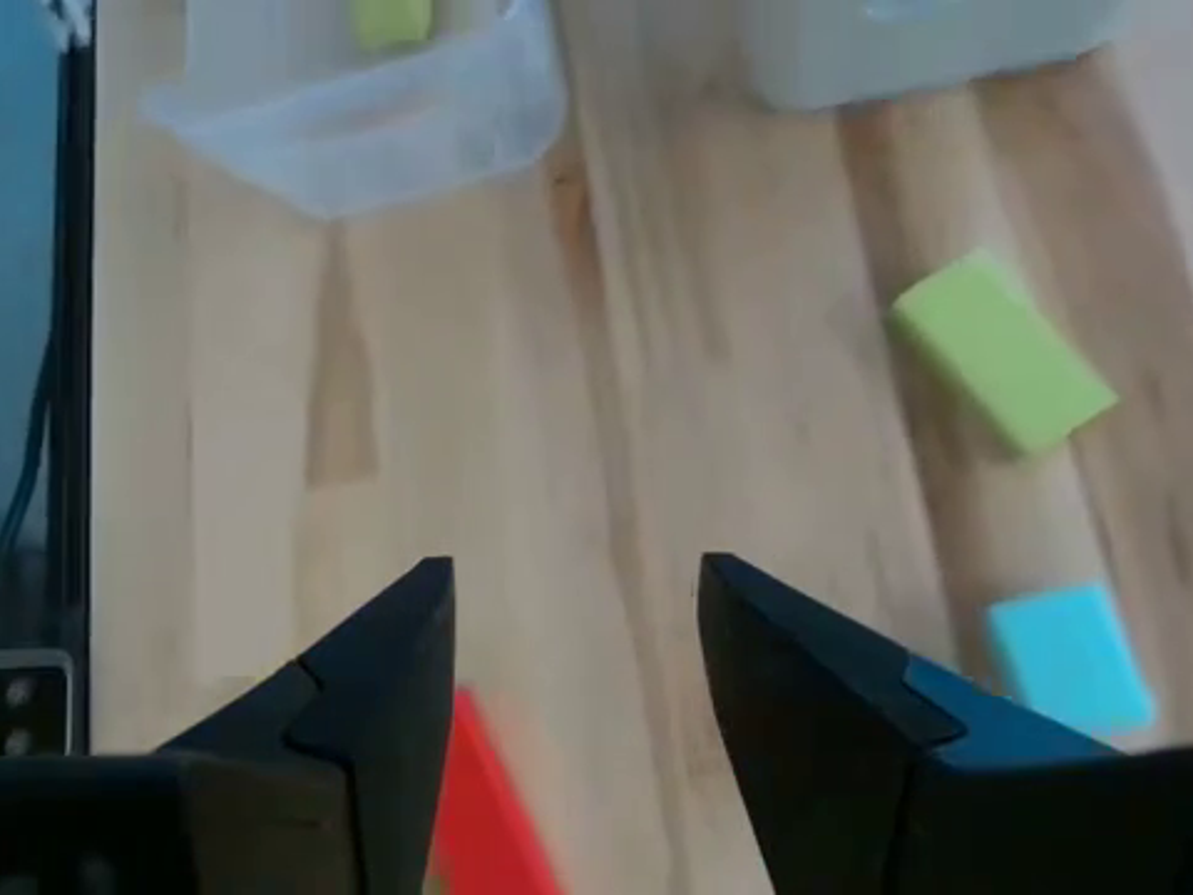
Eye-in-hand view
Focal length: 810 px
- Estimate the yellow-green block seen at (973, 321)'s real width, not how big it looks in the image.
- 3.2 cm
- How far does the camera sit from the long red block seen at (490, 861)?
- 26.5 cm
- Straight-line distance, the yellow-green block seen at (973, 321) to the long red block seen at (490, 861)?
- 23.1 cm
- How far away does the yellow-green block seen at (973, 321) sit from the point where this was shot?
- 24.7 cm
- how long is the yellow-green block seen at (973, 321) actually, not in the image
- 6.1 cm
